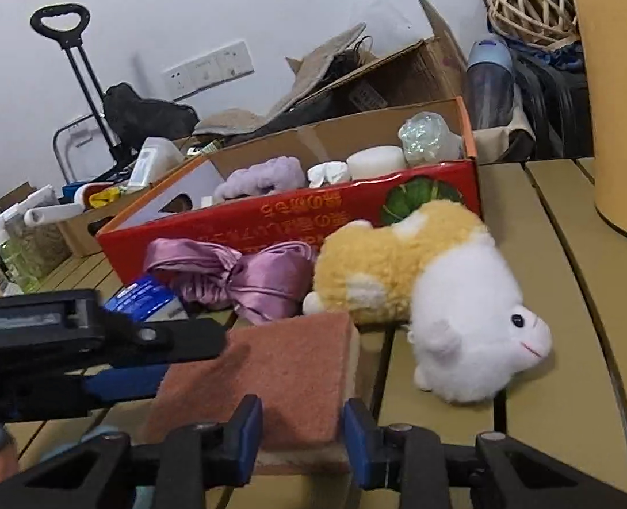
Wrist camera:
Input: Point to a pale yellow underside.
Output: column 304, row 458
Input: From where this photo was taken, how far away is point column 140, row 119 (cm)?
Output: 88.5 cm
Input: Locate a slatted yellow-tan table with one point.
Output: column 589, row 329
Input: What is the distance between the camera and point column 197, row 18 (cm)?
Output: 95.9 cm
